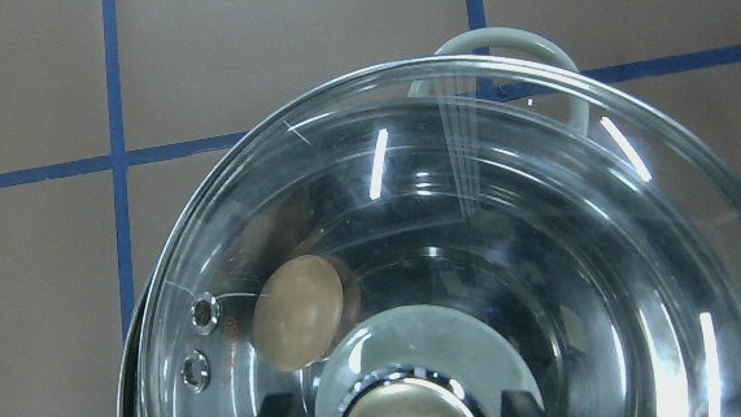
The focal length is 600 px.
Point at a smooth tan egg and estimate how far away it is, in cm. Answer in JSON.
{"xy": [297, 317], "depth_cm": 28.4}
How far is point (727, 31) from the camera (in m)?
0.34
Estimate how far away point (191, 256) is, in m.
0.25
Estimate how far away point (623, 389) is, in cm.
25.6
